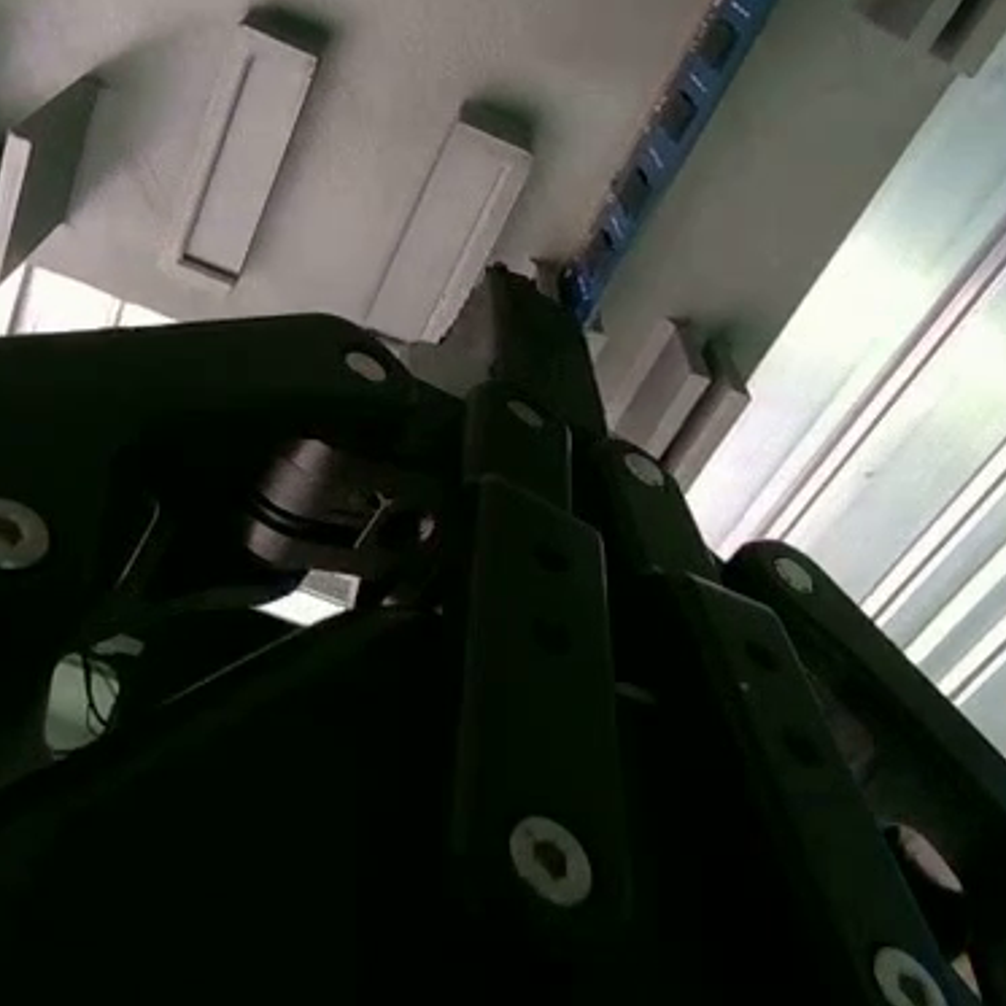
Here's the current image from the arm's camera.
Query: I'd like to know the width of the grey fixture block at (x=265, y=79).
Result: Roughly 1.7 cm.
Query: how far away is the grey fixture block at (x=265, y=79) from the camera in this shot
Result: Roughly 21.0 cm.
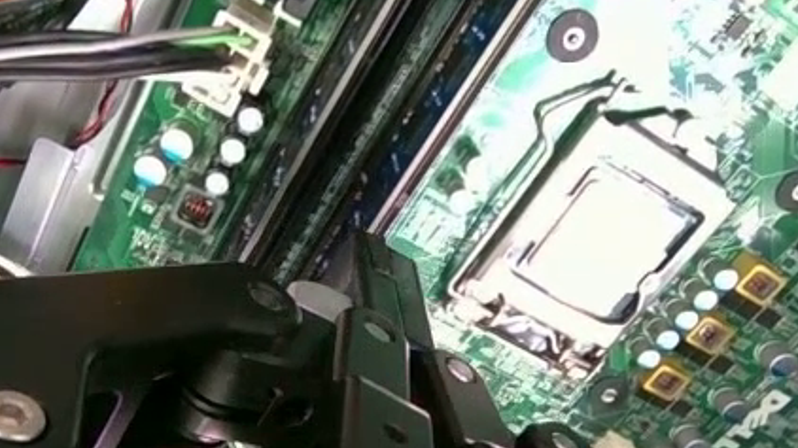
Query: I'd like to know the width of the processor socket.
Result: Roughly 6.6 cm.
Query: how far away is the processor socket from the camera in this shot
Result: Roughly 18.9 cm.
